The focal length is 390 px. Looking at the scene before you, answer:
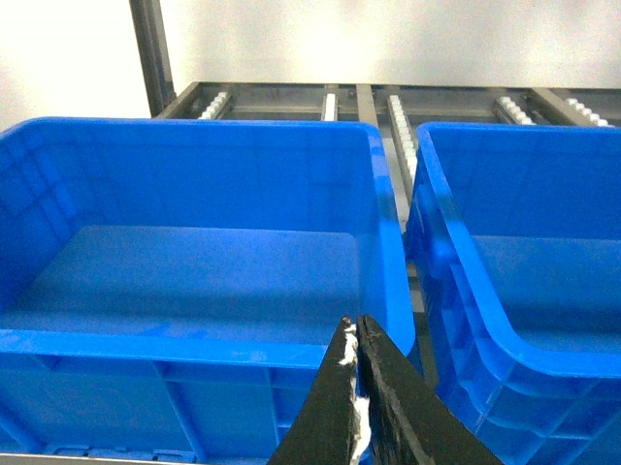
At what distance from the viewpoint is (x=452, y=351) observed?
0.988 feet

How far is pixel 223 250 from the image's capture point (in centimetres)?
51.9

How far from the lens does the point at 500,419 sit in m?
0.255

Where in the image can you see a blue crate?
[146, 344]

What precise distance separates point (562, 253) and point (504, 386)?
1.212 feet

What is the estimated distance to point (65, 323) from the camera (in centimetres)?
43.3

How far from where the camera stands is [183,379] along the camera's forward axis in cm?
22.4

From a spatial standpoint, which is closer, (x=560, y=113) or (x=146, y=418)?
(x=146, y=418)

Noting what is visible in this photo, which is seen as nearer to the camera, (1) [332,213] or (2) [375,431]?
(2) [375,431]

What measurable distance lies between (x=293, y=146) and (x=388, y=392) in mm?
419

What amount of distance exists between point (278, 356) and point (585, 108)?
1.197 meters

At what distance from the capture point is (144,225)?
0.555m

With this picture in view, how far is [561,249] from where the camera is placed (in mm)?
526

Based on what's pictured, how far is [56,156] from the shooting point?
487 millimetres

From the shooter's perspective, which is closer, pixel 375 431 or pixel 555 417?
pixel 375 431

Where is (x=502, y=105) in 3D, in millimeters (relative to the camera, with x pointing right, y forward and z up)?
(472, 1009, 352)

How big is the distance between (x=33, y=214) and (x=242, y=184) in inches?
9.94

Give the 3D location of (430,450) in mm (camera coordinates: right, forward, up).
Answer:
(17, 61, -33)
